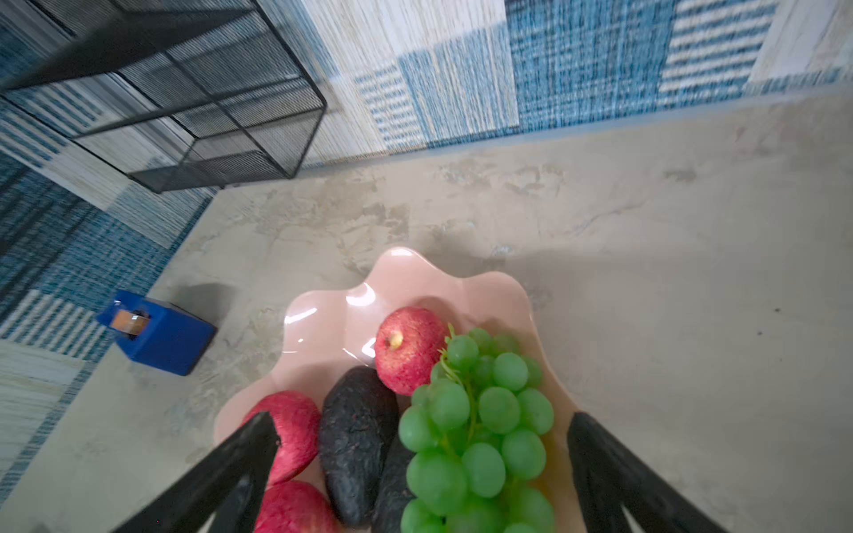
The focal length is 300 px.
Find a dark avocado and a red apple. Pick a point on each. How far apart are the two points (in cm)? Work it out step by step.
Dark avocado: pixel (360, 419), depth: about 19.3 cm
Red apple: pixel (413, 332), depth: about 20.1 cm
Gap in the image plane: about 6.1 cm
Depth gap = 20.1 - 19.3 = 0.8 cm
Total distance = sqrt(gap in the image plane^2 + depth gap^2) = sqrt(6.1^2 + 0.8^2) = 6.2 cm
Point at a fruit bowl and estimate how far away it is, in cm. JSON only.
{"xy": [333, 320], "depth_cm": 26.3}
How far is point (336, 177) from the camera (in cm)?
46.5
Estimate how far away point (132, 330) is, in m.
0.34
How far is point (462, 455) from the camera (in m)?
0.13
